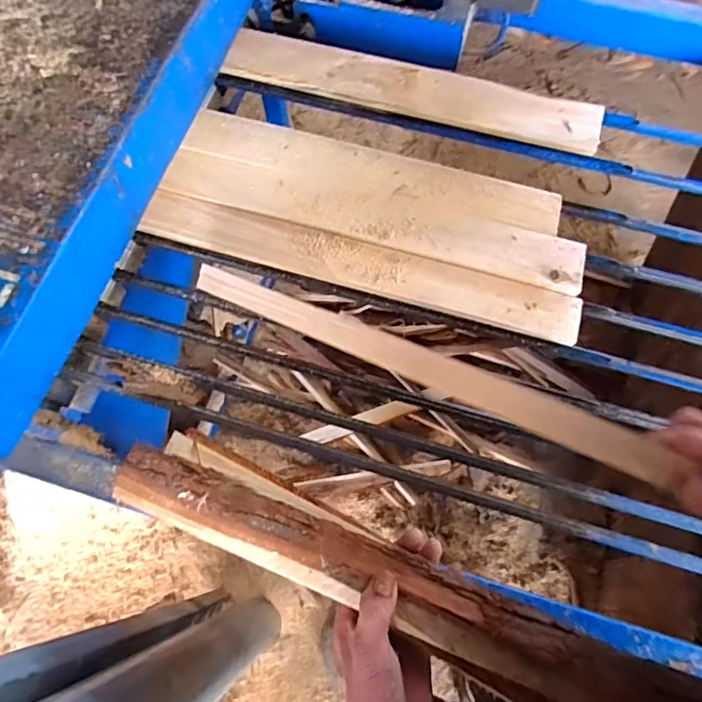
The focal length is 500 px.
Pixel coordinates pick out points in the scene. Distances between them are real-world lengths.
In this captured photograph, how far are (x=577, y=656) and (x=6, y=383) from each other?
1.587ft

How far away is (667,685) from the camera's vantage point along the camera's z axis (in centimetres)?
34.4

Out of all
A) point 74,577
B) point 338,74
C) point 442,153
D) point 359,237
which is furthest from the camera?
point 442,153

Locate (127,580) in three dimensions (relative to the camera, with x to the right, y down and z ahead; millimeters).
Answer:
(-533, 549, 1204)

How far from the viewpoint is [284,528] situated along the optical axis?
420mm

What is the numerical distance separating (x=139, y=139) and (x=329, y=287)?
0.24 metres

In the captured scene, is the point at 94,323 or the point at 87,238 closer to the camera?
the point at 87,238

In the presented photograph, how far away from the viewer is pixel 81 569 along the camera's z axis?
3.922 ft

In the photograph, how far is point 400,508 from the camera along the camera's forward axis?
4.210 ft

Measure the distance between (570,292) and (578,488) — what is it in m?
0.20

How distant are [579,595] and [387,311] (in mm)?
1023

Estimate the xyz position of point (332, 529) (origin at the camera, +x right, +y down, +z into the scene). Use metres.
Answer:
(-0.015, 0.148, 0.417)

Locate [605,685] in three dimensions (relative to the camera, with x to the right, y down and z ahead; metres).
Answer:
(0.177, 0.232, 0.350)

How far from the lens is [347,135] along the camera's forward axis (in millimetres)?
1734

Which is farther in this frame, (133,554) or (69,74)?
(133,554)

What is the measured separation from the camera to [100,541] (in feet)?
3.90

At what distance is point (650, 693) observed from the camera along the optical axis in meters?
0.34

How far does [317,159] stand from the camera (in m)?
0.61

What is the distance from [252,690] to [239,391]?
3.199ft

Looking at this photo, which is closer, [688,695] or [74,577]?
[688,695]

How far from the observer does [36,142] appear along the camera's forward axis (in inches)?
18.39

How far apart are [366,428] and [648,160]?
168.2 centimetres

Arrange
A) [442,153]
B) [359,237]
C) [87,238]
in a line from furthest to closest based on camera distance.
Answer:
[442,153]
[359,237]
[87,238]
